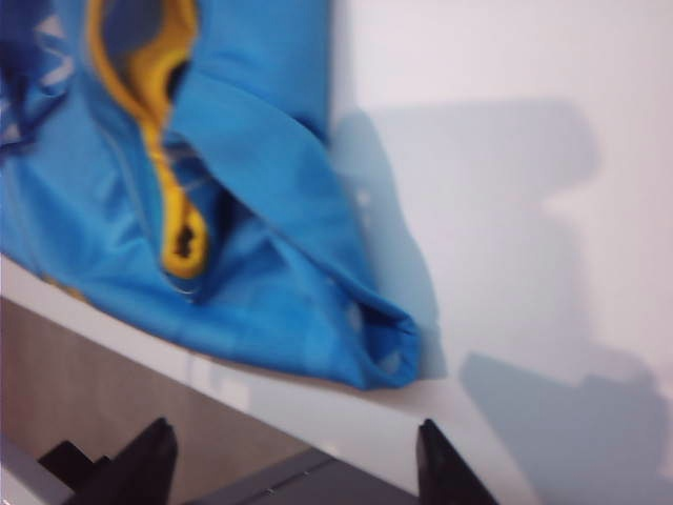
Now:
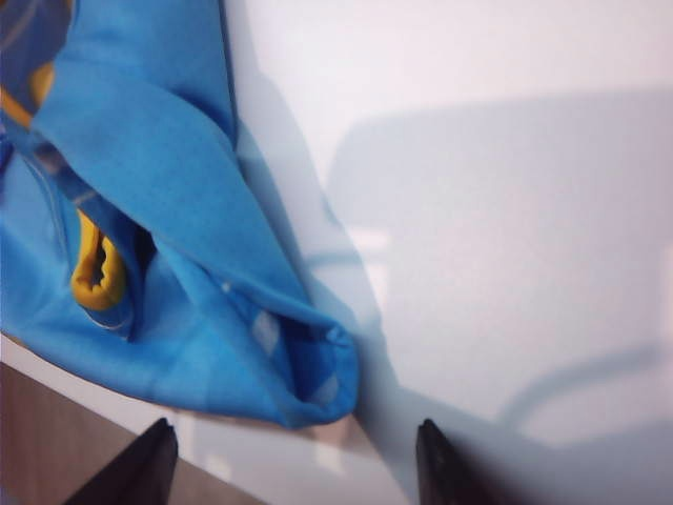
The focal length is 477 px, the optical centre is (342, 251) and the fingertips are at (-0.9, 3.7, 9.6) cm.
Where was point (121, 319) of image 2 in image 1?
[194, 286]
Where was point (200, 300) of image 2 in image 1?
[309, 288]
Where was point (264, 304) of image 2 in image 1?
[358, 297]
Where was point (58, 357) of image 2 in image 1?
[121, 311]
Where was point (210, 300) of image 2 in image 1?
[318, 289]
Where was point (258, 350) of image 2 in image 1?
[352, 333]
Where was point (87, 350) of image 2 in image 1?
[153, 308]
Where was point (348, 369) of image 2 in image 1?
[413, 351]
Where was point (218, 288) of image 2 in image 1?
[323, 281]
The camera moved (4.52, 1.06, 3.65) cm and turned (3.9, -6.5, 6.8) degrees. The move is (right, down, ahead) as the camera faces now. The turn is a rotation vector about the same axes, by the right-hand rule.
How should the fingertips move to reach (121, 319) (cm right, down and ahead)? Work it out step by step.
Same point in image 1: (194, 286)
Lens distortion: small
Without the rotation = (194, 286) rotated by (-3.9, 6.5, -6.8) degrees = (257, 331)
Shift in x = 257 - 121 = 136 px
Pixels from centre = 257 - 342 = -85 px
Depth = (focal length * move right - pixels from centre * move ahead) / shift = (477 * 4.52 - (-85) * 3.65) / 136 = (2156.04 - (-310.25)) / 136 = 2466.29 / 136 = 18.1 cm
Right of the camera = (x - centre x) * depth / focal length = (121 - 342) * 18.1 / 477 = -8.4 cm
Down from the camera = (y - centre y) * depth / focal length = (319 - 251) * 18.1 / 477 = 2.6 cm
Offset = (right, down, depth) - fingertips = (-8.4, 2.6, 18.1) - (-0.9, 3.7, 9.6) = (-7.5, -1.1, 8.5) cm
Between the fingers? no
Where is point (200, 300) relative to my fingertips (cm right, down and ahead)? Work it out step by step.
Same point in image 1: (309, 288)
Lens distortion: small
Without the rotation = (309, 288) rotated by (-3.9, 6.5, -6.8) degrees = (370, 321)
Shift in x = 370 - 200 = 170 px
Pixels from centre = 370 - 342 = 28 px
Depth = (focal length * move right - pixels from centre * move ahead) / shift = (477 * 4.52 - 28 * 3.65) / 170 = (2156.04 - 102.2) / 170 = 2053.84 / 170 = 12.1 cm
Right of the camera = (x - centre x) * depth / focal length = (200 - 342) * 12.1 / 477 = -3.6 cm
Down from the camera = (y - centre y) * depth / focal length = (300 - 251) * 12.1 / 477 = 1.2 cm
Offset = (right, down, depth) - fingertips = (-3.6, 1.2, 12.1) - (-0.9, 3.7, 9.6) = (-2.7, -2.5, 2.5) cm
Between the fingers? no
